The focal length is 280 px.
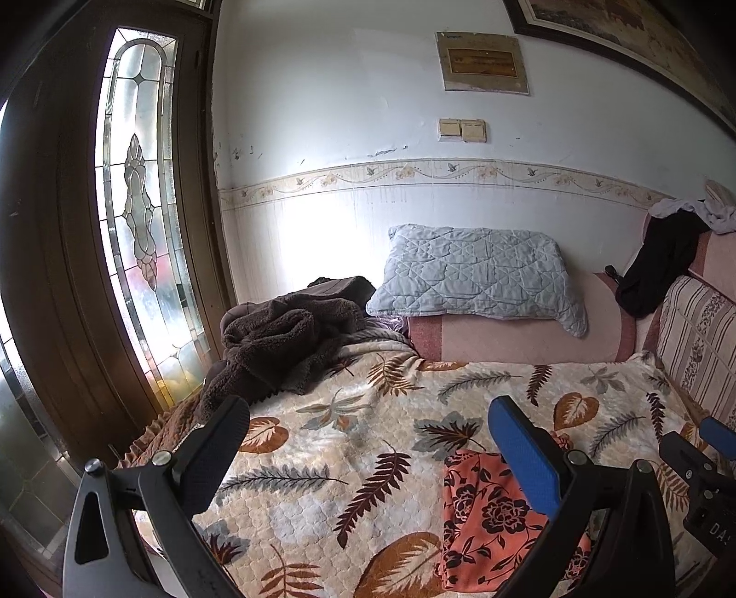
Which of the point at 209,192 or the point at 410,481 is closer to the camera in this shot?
the point at 410,481

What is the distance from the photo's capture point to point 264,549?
0.304 metres

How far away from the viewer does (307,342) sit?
739 mm

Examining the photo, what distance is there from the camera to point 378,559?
0.980 ft

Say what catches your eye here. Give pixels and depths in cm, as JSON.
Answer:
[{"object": "garment", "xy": [487, 514], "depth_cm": 30.4}]

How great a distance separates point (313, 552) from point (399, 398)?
1.354 feet

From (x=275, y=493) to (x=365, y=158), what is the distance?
1067 millimetres

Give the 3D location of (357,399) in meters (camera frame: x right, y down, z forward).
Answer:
(-0.021, 0.195, 0.647)

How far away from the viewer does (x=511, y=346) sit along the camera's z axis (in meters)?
0.754

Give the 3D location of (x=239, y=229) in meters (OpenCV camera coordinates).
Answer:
(-0.603, -0.415, 1.206)

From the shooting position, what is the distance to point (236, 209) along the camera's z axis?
45.93 inches

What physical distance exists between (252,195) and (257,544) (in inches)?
49.79

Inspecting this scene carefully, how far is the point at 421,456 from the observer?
0.487 metres

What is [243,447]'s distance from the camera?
509mm

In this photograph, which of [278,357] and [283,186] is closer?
[278,357]

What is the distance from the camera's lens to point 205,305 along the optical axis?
43.00 inches

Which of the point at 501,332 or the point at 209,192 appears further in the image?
the point at 209,192

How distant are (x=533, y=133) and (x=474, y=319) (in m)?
0.742
